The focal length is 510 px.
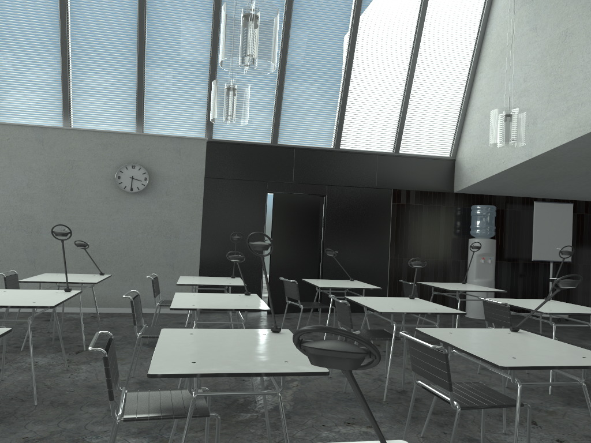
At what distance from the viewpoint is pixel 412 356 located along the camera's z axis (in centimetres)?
274

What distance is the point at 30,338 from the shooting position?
135 inches

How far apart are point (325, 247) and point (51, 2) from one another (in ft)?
16.7

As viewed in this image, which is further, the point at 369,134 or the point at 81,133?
the point at 369,134

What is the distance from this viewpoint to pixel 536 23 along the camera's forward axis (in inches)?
261

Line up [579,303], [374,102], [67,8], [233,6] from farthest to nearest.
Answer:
[579,303] → [374,102] → [67,8] → [233,6]

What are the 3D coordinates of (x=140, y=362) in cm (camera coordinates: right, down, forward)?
(-138, 125, 455)

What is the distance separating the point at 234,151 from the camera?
7683 mm

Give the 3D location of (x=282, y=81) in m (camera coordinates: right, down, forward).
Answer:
(-0.19, -2.06, 7.54)

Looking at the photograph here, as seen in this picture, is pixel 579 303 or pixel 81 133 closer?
pixel 81 133

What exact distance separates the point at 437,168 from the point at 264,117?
116 inches

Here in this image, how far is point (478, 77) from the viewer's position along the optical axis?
790 cm

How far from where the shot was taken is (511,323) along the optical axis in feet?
14.0

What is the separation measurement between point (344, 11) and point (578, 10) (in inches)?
120

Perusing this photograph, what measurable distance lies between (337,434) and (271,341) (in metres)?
0.97

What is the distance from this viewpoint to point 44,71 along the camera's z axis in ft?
22.9

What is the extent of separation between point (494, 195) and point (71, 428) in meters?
7.37

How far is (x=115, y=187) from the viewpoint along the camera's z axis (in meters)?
7.13

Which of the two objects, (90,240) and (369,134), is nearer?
(90,240)

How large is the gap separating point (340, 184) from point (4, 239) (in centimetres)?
480

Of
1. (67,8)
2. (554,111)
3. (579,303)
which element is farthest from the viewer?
(579,303)

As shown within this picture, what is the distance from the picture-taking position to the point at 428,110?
8080 mm

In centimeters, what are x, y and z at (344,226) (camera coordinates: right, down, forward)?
(76, 9, 800)
